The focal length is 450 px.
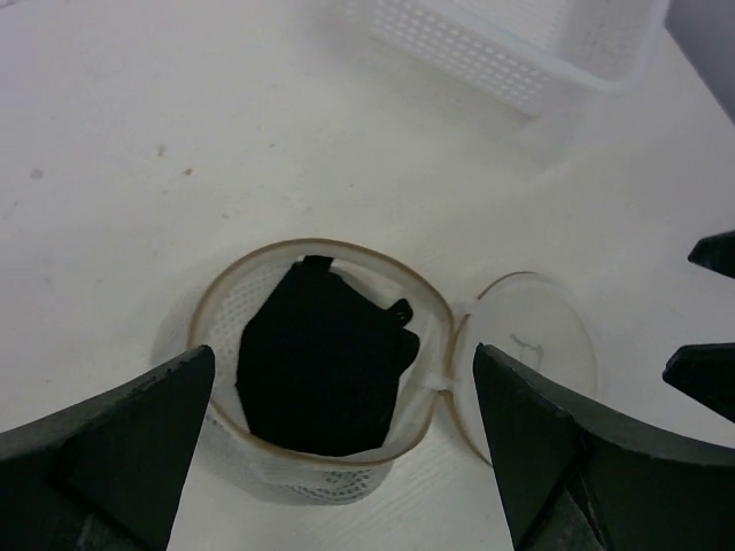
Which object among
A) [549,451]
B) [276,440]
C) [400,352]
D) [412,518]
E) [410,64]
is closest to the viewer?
[549,451]

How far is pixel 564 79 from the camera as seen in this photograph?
32.9cm

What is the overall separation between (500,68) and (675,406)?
1.108ft

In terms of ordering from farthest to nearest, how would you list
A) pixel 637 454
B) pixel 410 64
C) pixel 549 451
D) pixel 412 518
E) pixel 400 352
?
pixel 410 64, pixel 412 518, pixel 400 352, pixel 549 451, pixel 637 454

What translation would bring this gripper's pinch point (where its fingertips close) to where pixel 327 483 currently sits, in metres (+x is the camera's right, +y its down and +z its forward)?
(-0.017, 0.087, 0.094)

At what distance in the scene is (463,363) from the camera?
0.338 m

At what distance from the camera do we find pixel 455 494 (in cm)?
34.7

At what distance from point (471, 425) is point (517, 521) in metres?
0.249

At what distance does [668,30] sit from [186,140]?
558 mm

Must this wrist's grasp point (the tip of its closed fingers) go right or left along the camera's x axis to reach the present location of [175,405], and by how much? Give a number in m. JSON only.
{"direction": "left", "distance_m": 0.043}

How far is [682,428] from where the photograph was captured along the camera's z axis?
1.309 ft

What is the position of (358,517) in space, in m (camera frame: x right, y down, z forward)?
(-0.012, 0.176, 0.330)

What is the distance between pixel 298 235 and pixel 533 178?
22.7cm

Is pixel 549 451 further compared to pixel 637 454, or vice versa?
pixel 549 451

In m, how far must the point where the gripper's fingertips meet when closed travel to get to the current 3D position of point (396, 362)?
0.147

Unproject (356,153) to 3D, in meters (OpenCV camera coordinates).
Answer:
(-0.016, -0.110, 0.389)

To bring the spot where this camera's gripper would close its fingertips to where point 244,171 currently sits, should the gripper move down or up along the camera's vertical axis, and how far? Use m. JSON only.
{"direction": "up", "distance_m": 0.113}

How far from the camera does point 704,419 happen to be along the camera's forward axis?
40.5 cm

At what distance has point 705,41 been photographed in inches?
20.21

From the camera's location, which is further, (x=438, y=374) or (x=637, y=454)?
(x=438, y=374)

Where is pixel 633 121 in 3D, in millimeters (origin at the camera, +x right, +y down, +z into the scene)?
(268, -164, 459)

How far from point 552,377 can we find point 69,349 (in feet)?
1.239

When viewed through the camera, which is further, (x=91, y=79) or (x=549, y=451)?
(x=91, y=79)

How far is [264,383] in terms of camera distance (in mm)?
248

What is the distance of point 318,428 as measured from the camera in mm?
259

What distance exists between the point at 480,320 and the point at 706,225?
27.5 cm

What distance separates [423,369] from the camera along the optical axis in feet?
1.011
